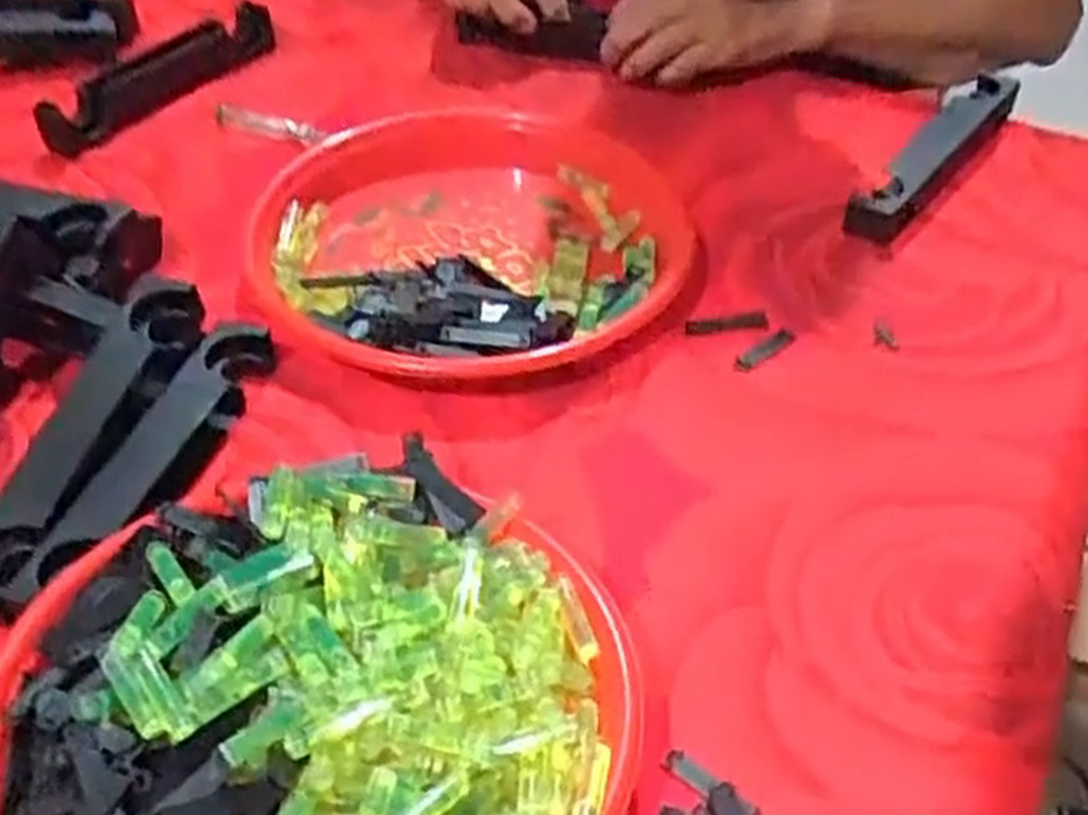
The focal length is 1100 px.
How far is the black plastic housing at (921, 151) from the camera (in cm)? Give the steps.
Opposite edges: (1010, 77), (854, 236)
True size: about 14.5 cm
Apparent size = sqrt((1010 - 854)^2 + (236 - 77)^2) = 223 px
Depth = focal length * true size / apparent size = 1100 * 14.5 / 223 = 71.5 cm
